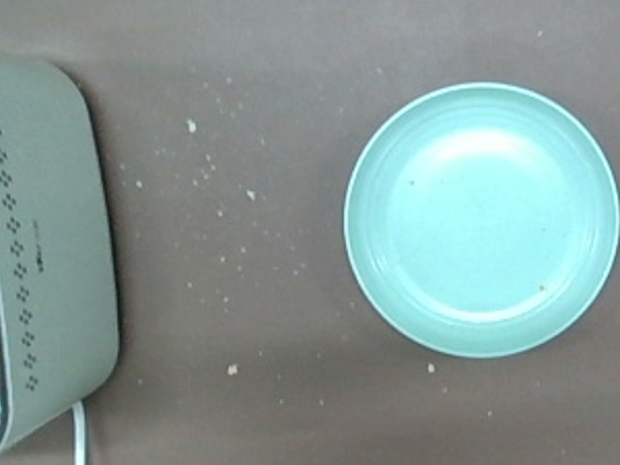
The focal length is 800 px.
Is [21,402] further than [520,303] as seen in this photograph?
No

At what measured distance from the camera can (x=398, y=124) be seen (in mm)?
571

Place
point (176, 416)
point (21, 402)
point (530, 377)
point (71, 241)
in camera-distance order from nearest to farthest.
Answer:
point (21, 402)
point (71, 241)
point (530, 377)
point (176, 416)

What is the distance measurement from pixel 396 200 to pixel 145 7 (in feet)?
0.747

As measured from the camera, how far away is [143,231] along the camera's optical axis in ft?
2.058

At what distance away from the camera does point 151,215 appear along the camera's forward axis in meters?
0.625

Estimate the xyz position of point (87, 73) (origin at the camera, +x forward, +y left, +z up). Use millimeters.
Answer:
(622, 157, 115)

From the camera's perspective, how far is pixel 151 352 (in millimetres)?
636

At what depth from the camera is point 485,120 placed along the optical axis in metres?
0.569

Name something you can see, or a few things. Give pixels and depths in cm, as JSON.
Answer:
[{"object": "pale green plate", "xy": [483, 223], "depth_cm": 58.1}]

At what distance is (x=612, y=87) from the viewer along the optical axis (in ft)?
1.844

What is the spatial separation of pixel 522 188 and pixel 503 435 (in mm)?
193

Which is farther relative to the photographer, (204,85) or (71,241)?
(204,85)

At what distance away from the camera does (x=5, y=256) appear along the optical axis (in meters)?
0.474

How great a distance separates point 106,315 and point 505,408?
0.303 metres

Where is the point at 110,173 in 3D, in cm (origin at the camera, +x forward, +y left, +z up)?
(62.6, 14.4, 4.2)

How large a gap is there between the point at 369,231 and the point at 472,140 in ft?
0.329

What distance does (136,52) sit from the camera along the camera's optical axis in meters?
0.615
